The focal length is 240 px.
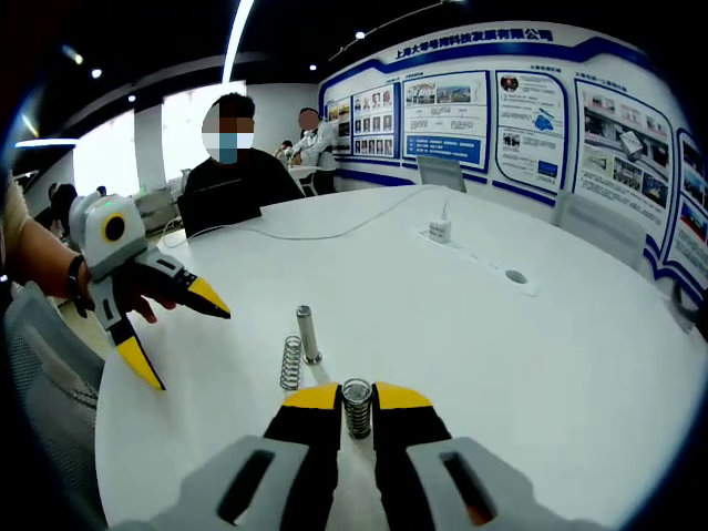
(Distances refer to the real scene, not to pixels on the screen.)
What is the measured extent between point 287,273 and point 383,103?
3.233m

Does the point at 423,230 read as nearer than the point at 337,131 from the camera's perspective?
Yes

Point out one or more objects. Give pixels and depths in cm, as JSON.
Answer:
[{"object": "sprung pin", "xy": [357, 415], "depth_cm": 11.2}]

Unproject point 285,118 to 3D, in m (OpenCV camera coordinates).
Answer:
(-1.401, -3.009, 3.927)

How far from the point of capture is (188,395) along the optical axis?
14.3cm

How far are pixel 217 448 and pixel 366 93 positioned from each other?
3.867m

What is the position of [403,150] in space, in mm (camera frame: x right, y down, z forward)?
(619, -1455, 2641)

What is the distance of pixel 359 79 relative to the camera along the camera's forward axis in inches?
110.83

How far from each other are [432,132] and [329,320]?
2624 mm

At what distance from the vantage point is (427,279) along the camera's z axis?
12.10 inches

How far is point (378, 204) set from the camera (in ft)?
2.205

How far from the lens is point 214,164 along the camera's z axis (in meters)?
0.626

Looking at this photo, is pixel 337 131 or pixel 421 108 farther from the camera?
pixel 337 131

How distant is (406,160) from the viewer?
2.682 metres

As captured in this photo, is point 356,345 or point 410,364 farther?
point 356,345

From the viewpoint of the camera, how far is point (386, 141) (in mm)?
2855

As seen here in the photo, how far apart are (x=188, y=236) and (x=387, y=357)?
1.880ft

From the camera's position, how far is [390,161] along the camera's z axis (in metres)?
2.919
